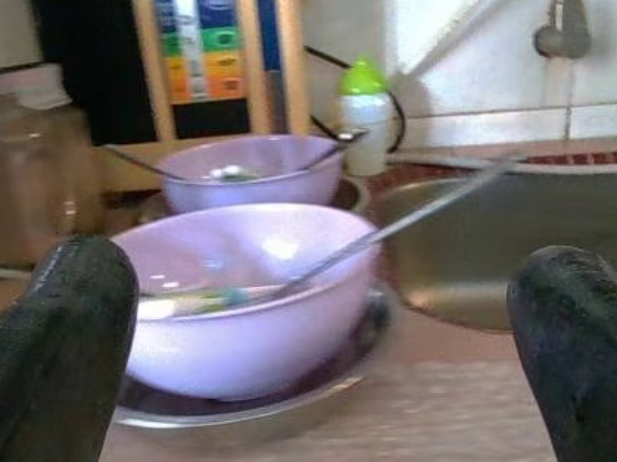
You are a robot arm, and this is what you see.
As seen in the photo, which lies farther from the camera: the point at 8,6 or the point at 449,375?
The point at 8,6 is further away.
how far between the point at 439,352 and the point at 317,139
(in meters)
That's roughly 0.245 metres.
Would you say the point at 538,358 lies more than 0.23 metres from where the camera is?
No.
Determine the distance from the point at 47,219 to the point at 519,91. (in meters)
It comes to 0.512 metres.
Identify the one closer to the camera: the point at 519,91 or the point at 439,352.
The closer one is the point at 439,352.
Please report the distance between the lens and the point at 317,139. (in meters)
Depth: 0.498 metres.
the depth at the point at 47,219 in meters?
Close to 0.431 metres.
